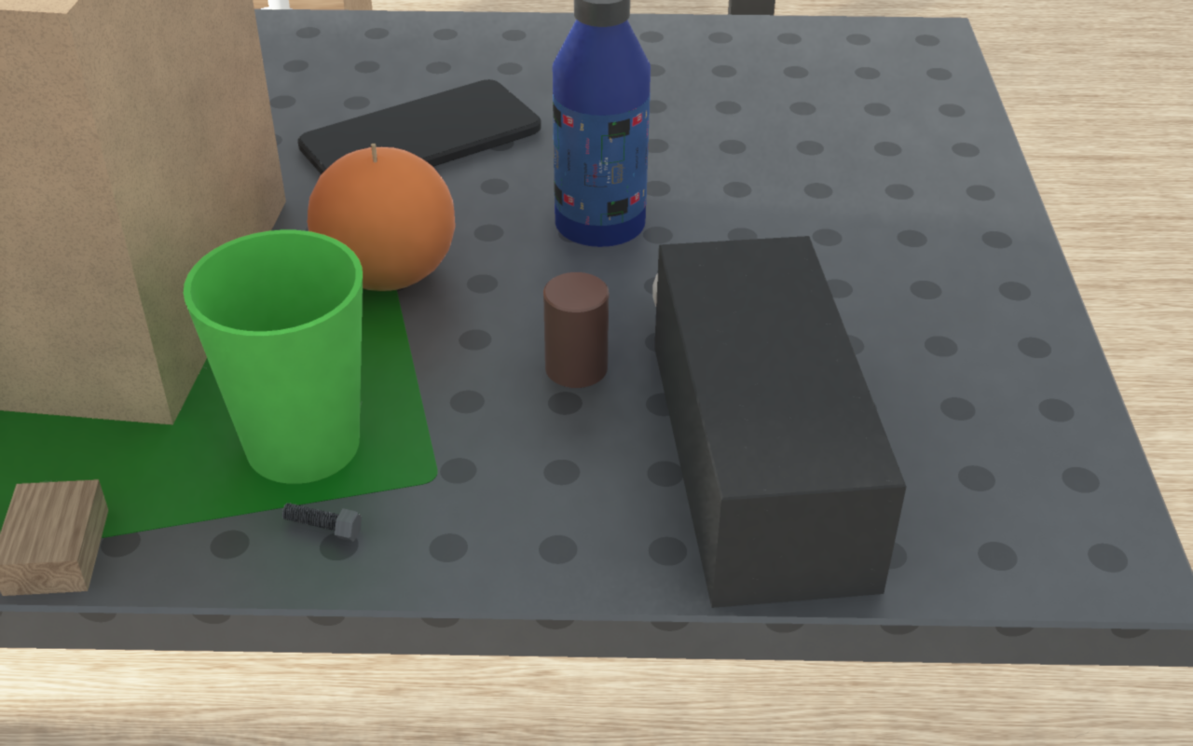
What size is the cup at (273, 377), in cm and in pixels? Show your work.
True size: about 11.7 cm
Opposite edges: (273, 230), (273, 479)
Size in the image = 479 - 230 = 249 px
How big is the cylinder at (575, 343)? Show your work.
True size: about 5.9 cm
Opposite edges: (575, 272), (575, 387)
Size in the image = 387 - 272 = 115 px
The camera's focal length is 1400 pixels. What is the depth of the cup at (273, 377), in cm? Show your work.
Distance = focal length * true size / size in the image = 1400 * 11.7 / 249 = 65.8 cm
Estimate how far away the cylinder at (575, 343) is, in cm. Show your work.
Distance = focal length * true size / size in the image = 1400 * 5.9 / 115 = 71.8 cm
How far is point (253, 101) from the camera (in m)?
0.775
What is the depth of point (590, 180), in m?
0.784
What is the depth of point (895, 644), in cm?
61.4
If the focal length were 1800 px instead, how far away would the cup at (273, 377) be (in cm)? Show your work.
Distance = focal length * true size / size in the image = 1800 * 11.7 / 249 = 84.6 cm
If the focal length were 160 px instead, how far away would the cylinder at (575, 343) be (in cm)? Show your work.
Distance = focal length * true size / size in the image = 160 * 5.9 / 115 = 8.2 cm
